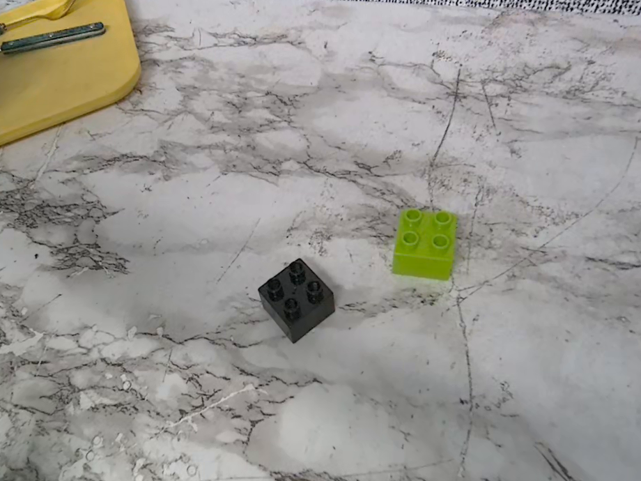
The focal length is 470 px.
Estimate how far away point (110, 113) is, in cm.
42.7
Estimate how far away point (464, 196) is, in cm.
30.3
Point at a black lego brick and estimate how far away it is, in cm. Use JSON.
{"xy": [295, 293], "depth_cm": 27.0}
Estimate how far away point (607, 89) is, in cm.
32.6
